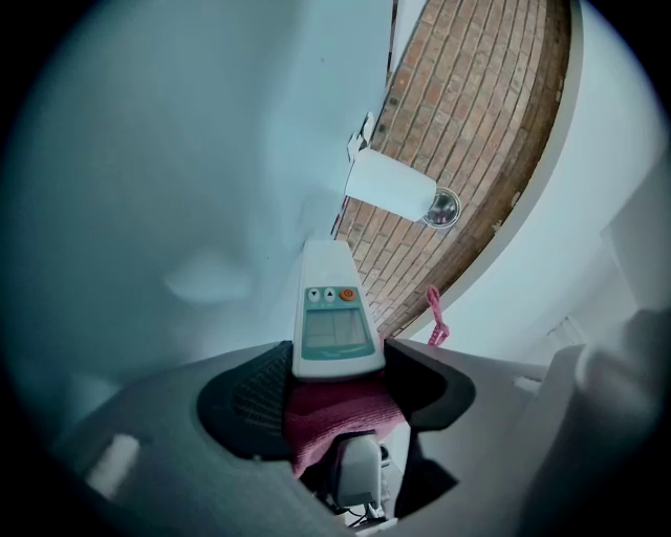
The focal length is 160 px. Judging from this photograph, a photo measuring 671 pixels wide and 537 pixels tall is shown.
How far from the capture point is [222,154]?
0.04 m

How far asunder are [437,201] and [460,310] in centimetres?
60.3

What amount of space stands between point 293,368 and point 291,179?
124 millimetres

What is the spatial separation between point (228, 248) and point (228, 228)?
0.036 ft

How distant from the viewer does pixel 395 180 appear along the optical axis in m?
0.35

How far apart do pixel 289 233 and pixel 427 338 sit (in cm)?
105.9

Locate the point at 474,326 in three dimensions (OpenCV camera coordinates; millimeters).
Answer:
(807, 387, 737)

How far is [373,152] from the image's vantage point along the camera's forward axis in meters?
0.35

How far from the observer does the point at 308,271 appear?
12.9 cm

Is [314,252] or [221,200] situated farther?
[314,252]

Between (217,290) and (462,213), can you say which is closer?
(217,290)

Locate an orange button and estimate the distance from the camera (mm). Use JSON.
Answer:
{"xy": [347, 295], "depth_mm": 114}

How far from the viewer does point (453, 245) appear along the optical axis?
66.3cm

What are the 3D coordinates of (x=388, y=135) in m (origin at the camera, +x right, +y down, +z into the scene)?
(0.186, -0.474, 0.488)

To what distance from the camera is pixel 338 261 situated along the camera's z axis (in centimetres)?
13.7

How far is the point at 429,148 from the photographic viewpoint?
47.6 cm

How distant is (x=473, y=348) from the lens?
854mm

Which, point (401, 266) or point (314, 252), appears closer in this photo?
point (314, 252)
